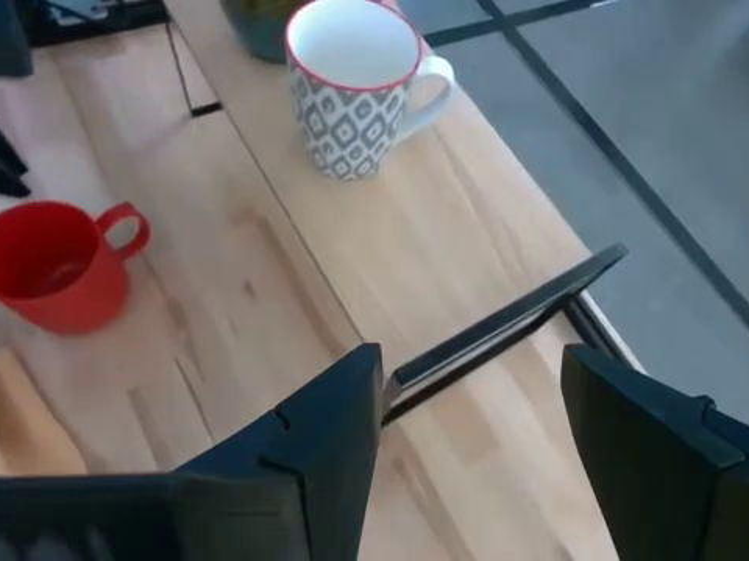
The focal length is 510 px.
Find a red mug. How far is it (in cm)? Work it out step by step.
Position in the image: (42, 262)
Edges: (55, 330), (58, 202)
Size in pixels = √((58 - 55)² + (330 - 202)²) = 128 px
Physical size ≈ 10.5 cm
Depth = focal length × physical size / size in pixels = 510 × 10.5 / 128 = 41.8 cm
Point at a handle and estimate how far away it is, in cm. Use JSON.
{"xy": [122, 211], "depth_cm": 43.7}
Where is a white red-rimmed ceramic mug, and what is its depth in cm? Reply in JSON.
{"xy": [358, 63], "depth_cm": 30.9}
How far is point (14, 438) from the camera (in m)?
0.361
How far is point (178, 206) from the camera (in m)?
0.501
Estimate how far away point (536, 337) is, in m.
0.533
